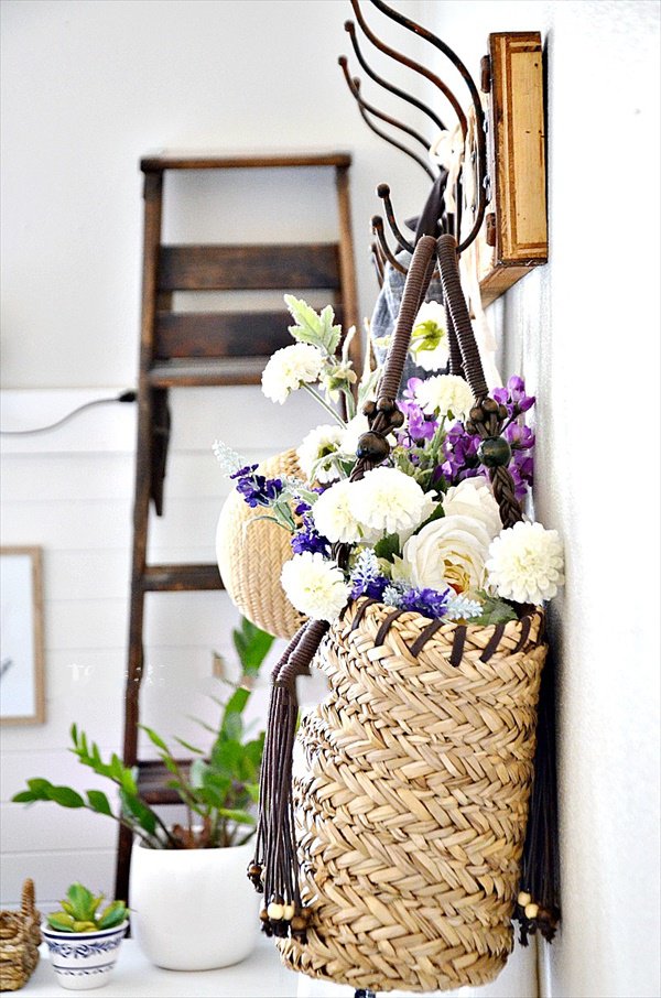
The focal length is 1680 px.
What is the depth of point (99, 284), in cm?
235.5
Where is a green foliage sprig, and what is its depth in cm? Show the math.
Position in the image: (193, 784)
Edges: (17, 802), (261, 734)
Span in the image = √((261 − 17)² + (802 − 734)²) = 253 px
Physical span ≈ 32.5 cm
Distance from the camera = focal length × physical span / span in the image = 1680 × 32.5 / 253 = 215.8 cm
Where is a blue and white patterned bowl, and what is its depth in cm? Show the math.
Position in the image: (84, 955)
Edges: (51, 963), (118, 947)
Span in the image = √((118 − 51)² + (963 − 947)²) = 69 px
Physical span ≈ 8.3 cm
Distance from the camera = focal length × physical span / span in the image = 1680 × 8.3 / 69 = 202.1 cm
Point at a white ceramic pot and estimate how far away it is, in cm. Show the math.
Position in the image: (193, 907)
Edges: (131, 875), (257, 939)
Span in the image = √((257 − 131)² + (939 − 875)²) = 141 px
Physical span ≈ 17.3 cm
Distance from the camera = focal length × physical span / span in the image = 1680 × 17.3 / 141 = 206.1 cm
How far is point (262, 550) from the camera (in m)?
1.492
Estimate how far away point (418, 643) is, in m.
1.132
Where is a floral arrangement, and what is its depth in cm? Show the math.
Position in the image: (407, 494)
Edges: (278, 351), (519, 613)
Span in the image = √((519 − 278)² + (613 − 351)²) = 356 px
Physical span ≈ 25.5 cm
Distance from the camera = focal length × physical span / span in the image = 1680 × 25.5 / 356 = 120.3 cm
